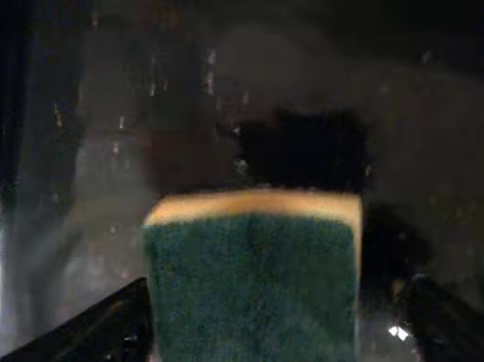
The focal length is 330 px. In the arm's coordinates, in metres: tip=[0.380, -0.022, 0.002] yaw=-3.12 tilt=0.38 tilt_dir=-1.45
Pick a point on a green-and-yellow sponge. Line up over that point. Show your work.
Green-and-yellow sponge: at (251, 271)
Going straight down, the gripper lands at: (280, 297)
Offset right in the image ≈ -0.007 m
Offset up in the image ≈ 0.013 m
Image right, in the arm's axes = (cos(yaw), sin(yaw)) = (cos(-3.12), sin(-3.12)) = (-1.000, -0.022)
Image up, in the arm's axes = (-sin(yaw), cos(yaw)) = (0.022, -1.000)
Move = offset right × image right + offset up × image up = -0.007 × (-1.000, -0.022) + 0.013 × (0.022, -1.000) = (0.007, -0.013) m
Goal = tip + move = (0.380, -0.022) + (0.007, -0.013) = (0.387, -0.035) m
Length of the move = √(0.007² + (-0.013)²) = 0.015 m
Lined up to begin with (within 0.02 m)? 0.015 < 0.02, so yes
